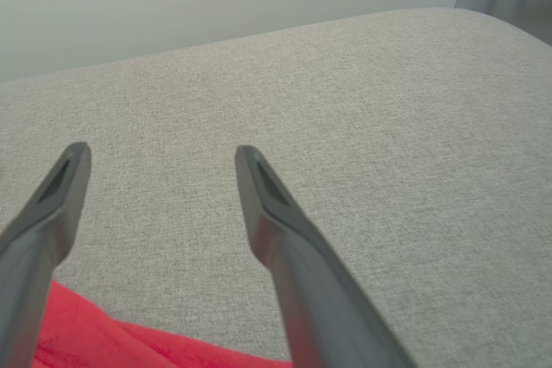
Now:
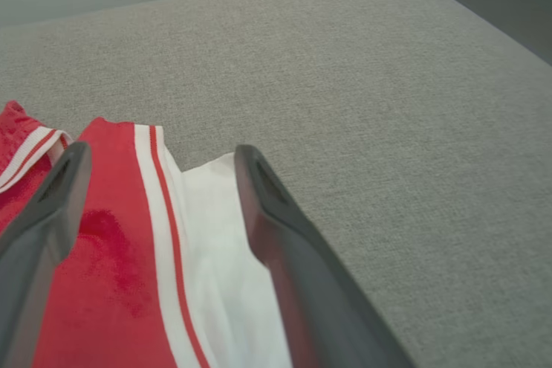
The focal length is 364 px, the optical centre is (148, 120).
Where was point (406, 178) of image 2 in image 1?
[493, 197]
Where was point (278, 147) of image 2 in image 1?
[368, 168]
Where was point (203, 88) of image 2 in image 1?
[290, 116]
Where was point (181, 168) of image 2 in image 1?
hidden
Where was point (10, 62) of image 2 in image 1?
[111, 94]
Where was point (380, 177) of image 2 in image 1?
[467, 195]
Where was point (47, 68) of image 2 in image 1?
[145, 99]
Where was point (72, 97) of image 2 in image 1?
[171, 123]
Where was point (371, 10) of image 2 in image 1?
[445, 45]
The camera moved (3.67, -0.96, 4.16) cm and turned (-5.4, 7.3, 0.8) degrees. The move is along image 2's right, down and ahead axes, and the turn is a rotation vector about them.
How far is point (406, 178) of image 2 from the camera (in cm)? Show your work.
Match in image 1: (493, 197)
Lens distortion: too large to triangulate
Depth by eye: about 19.7 cm
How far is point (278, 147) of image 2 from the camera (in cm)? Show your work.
Match in image 1: (368, 168)
Lens distortion: small
Without the rotation = (368, 168) rotated by (5.4, -7.3, -0.8) degrees = (308, 129)
Parallax in x = 308 - 278 = 30 px
Pixels from centre = 308 - 148 = 160 px
Depth = (focal length * move right - pixels from centre * move ahead) / parallax = (364 * 3.67 - 160 * 4.16) / 30 = (1335.88 - 665.6) / 30 = 670.28 / 30 = 22.3 cm
